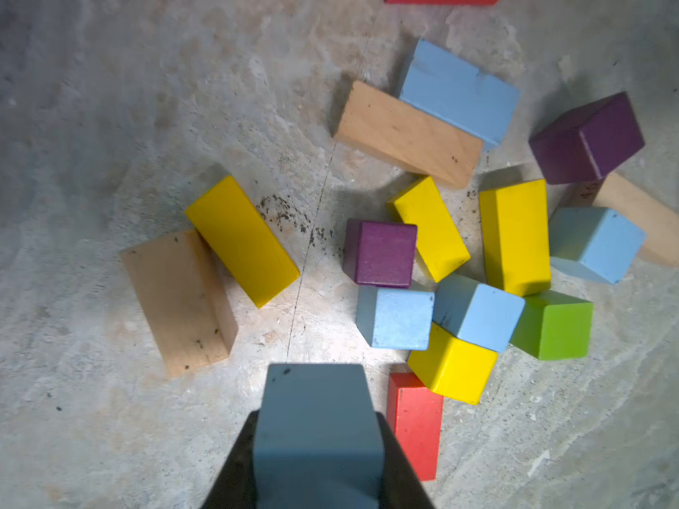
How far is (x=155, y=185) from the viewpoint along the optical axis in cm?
14.1

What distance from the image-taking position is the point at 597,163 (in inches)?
6.16

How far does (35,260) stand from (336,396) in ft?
0.555

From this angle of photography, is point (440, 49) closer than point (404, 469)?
No

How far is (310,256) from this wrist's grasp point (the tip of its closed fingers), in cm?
8.5

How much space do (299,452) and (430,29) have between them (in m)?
0.191

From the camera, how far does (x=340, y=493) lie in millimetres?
70

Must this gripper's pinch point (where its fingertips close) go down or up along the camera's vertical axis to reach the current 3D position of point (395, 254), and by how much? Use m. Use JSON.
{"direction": "up", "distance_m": 0.052}

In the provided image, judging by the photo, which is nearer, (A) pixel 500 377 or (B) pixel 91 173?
(B) pixel 91 173

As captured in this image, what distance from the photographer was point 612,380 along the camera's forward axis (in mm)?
219

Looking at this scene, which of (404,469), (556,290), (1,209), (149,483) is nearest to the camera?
(404,469)

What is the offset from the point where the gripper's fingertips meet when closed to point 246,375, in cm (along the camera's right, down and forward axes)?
(-4.6, 1.5, 7.0)

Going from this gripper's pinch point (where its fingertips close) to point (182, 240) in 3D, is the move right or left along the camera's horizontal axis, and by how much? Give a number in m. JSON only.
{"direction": "left", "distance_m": 0.060}

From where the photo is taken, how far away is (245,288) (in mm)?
143

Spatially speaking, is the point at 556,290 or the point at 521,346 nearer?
the point at 521,346

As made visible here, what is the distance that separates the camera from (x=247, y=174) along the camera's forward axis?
0.491 feet

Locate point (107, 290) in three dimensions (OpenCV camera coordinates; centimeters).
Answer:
(-12.6, 1.8, 14.2)

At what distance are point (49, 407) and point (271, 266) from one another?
0.485 feet

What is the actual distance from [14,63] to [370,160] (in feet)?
0.583

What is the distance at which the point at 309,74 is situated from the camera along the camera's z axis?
0.150 meters

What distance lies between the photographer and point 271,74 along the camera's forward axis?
14.6 centimetres

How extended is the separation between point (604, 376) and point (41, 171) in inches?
14.31

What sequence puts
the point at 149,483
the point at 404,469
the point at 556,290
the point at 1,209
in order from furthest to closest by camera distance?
the point at 556,290
the point at 149,483
the point at 1,209
the point at 404,469

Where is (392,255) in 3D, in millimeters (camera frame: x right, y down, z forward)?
(25, 1, 141)

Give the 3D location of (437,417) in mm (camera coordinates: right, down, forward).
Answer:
(58, 91, 176)

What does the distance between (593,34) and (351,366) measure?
0.223 m

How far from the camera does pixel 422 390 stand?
0.563 feet
